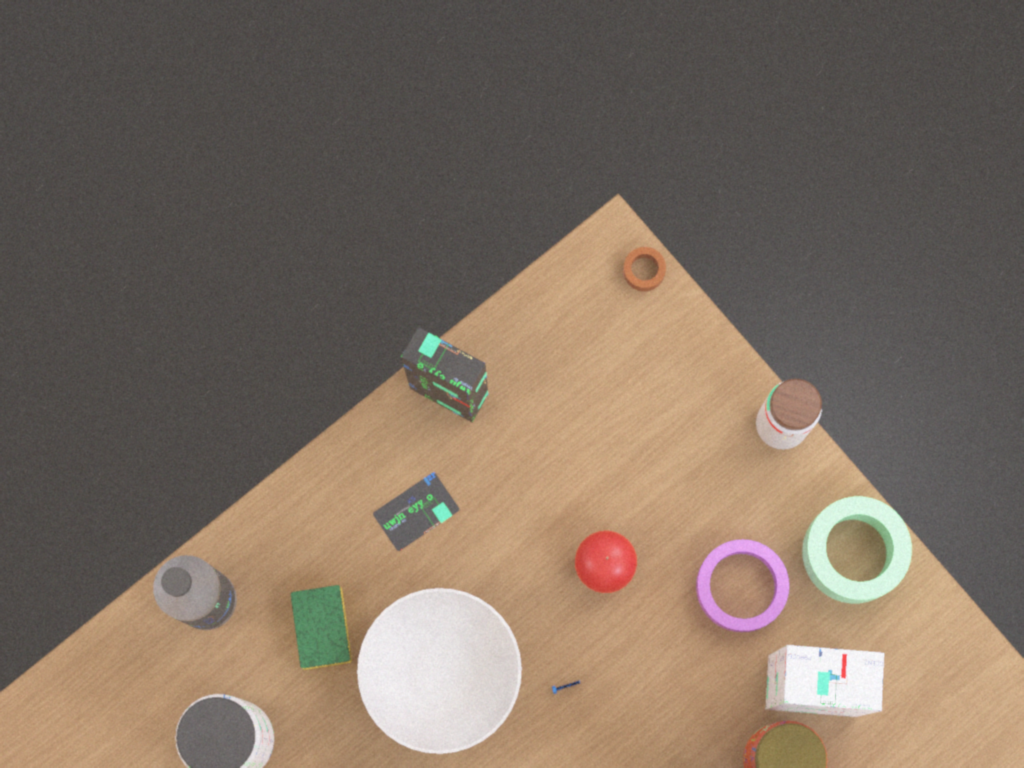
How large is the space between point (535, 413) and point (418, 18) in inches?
50.35

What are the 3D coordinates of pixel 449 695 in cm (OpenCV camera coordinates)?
(-7.0, 34.9, 234.0)

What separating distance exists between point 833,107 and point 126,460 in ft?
4.247

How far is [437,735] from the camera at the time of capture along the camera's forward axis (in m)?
2.311

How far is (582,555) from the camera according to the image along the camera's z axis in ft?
7.611

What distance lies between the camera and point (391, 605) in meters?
2.304

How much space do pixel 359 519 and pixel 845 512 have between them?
0.549m

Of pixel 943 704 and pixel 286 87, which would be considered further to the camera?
pixel 286 87

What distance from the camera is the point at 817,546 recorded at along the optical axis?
2.326m

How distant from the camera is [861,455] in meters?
3.348

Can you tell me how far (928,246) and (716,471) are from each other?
3.812 feet

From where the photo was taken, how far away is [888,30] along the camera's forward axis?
3485mm

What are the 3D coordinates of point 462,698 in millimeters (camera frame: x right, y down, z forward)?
(-55, 352, 2339)

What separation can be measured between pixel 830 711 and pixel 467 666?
0.406 m

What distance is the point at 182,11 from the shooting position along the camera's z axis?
3.499m

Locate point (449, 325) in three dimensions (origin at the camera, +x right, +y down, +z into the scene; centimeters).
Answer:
(-10.2, -9.5, 339.3)

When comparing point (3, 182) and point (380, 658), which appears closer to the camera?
point (380, 658)

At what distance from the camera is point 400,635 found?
234.1 cm

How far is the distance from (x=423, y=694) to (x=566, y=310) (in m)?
0.471

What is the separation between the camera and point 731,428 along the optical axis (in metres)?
2.401

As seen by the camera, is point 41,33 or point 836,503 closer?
point 836,503
